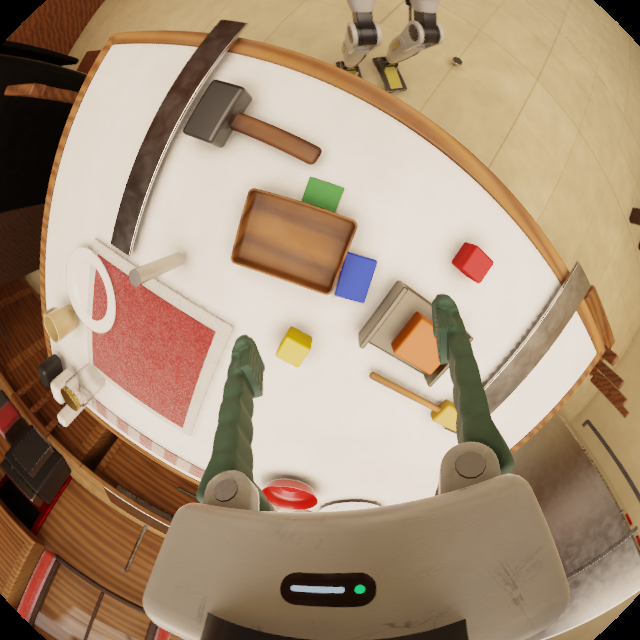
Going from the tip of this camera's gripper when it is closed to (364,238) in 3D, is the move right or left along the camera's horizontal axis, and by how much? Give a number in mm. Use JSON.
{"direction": "right", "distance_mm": 58}

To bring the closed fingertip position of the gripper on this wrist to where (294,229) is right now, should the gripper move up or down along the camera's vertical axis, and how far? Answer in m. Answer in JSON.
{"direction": "up", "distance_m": 0.160}

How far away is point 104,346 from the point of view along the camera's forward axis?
1.758ft

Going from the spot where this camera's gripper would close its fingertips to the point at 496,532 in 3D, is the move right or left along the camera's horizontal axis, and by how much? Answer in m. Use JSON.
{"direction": "right", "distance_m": 0.019}

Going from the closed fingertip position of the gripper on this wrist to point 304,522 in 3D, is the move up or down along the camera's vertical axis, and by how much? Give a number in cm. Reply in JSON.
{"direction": "down", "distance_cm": 3.7}

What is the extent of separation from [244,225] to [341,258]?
0.17 m

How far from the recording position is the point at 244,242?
0.41 metres

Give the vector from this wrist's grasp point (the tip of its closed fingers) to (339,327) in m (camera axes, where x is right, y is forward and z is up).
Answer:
(0.020, 0.299, -0.004)

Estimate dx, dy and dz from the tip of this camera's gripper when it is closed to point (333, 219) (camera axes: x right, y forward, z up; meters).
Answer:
(0.005, 0.214, 0.173)

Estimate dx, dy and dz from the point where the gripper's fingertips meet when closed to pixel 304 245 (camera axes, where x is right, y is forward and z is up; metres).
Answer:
(-0.042, 0.235, 0.135)

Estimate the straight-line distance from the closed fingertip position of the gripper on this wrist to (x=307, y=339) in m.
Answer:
0.29

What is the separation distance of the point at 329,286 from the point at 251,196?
7.93 inches

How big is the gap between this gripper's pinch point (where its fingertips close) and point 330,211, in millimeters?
252

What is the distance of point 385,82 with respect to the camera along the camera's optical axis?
79.6 cm

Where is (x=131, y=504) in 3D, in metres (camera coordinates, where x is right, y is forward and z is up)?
(-1.053, 0.866, -1.031)

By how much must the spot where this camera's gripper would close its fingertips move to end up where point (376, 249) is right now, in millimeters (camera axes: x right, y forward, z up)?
(79, 235, 129)

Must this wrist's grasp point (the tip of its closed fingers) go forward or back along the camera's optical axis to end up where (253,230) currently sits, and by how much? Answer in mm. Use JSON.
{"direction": "forward", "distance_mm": 228}

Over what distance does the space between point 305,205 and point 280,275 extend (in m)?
0.12

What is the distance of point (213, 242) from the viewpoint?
421 mm

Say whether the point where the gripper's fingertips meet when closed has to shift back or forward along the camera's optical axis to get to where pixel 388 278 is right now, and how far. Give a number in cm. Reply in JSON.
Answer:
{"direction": "forward", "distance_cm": 25.4}
